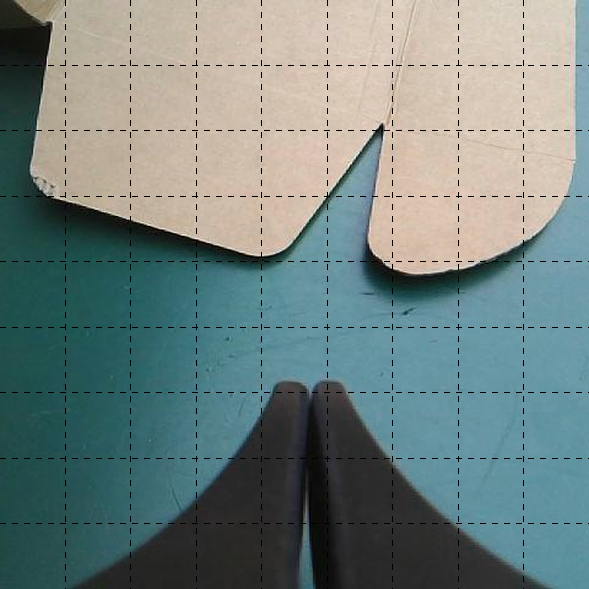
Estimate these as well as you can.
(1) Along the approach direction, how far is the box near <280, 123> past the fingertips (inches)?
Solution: Roughly 8.7 in ahead of the tips.
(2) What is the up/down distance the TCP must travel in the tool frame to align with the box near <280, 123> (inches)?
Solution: The box near <280, 123> is 1.2 in up.
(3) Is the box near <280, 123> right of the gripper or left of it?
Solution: Hmm, left.
